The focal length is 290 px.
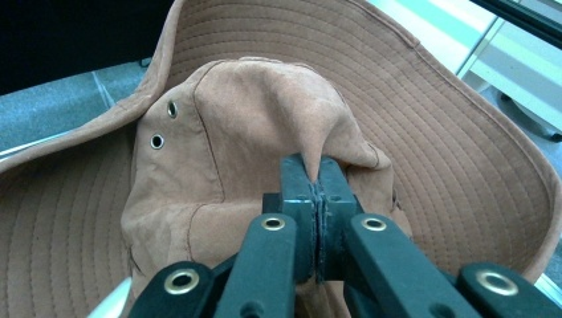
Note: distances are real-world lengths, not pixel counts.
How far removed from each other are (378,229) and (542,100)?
5.235 ft

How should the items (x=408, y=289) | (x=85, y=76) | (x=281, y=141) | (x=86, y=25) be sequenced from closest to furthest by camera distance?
(x=408, y=289) → (x=281, y=141) → (x=86, y=25) → (x=85, y=76)

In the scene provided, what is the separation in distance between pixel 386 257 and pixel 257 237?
0.029 m

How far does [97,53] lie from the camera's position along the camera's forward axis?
120.4cm

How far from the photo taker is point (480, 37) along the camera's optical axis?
3.999 ft

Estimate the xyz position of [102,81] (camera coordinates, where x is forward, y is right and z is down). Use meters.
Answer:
(1.422, -0.883, -0.384)

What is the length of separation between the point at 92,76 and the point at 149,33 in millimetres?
428

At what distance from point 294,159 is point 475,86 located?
1913 millimetres

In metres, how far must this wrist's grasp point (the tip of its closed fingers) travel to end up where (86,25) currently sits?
1.343

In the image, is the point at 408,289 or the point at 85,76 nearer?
the point at 408,289

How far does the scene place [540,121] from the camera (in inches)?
62.04

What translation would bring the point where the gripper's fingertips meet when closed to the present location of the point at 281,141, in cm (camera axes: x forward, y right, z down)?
(2.8, -0.8, -1.5)

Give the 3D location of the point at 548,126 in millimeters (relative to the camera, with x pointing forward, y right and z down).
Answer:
(1554, 1453, -175)

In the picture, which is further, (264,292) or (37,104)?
(37,104)

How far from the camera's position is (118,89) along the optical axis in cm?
140.2

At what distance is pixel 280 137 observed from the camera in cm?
14.1

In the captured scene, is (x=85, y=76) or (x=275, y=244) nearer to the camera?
(x=275, y=244)

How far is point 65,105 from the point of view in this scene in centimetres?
131.5

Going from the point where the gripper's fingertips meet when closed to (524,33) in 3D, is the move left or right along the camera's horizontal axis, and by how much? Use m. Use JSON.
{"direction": "right", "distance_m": 0.957}

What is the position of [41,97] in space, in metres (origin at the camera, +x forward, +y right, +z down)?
(1.328, -1.110, -0.285)

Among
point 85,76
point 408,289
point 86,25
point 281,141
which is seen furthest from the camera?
point 85,76

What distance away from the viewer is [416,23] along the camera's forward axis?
1.368 m

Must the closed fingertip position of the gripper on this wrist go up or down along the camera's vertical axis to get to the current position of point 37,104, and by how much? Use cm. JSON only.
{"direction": "up", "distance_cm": 25.6}

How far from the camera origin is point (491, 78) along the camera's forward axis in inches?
51.52

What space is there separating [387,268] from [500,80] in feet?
5.274

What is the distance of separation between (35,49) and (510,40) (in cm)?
186.6

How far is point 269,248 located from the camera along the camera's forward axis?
6.4 centimetres
